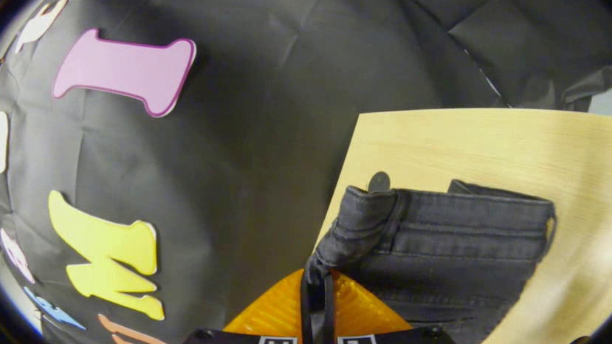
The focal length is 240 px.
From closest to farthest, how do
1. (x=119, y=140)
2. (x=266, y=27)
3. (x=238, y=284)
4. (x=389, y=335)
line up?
(x=389, y=335)
(x=119, y=140)
(x=266, y=27)
(x=238, y=284)

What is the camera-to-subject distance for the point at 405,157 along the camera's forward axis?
0.350m

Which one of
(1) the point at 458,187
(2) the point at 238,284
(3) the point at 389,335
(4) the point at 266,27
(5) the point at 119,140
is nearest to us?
(3) the point at 389,335

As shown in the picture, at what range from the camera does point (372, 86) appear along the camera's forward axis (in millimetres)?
470

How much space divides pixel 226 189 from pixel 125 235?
0.828ft

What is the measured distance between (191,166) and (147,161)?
8.6cm

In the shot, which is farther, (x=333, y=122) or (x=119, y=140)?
(x=333, y=122)

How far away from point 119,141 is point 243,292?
44.2 centimetres

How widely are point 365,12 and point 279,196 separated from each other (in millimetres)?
488

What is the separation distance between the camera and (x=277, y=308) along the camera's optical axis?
92 millimetres

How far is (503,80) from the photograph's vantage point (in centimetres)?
50.9

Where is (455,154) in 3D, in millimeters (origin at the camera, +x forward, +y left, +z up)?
(259, -191, 26)

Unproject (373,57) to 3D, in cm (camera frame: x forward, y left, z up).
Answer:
(44.2, -14.4, 28.1)

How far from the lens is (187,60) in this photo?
1.128ft

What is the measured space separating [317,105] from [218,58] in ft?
0.733

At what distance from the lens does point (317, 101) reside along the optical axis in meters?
0.458

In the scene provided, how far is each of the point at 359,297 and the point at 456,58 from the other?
71.7cm

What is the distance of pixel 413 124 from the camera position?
35.0 centimetres

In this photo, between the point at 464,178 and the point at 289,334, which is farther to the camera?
the point at 464,178

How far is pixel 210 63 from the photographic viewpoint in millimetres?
367

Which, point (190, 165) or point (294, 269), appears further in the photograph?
point (294, 269)

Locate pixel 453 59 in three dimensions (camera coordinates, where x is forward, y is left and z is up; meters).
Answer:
(0.500, -0.409, 0.360)

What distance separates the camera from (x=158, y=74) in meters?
0.329
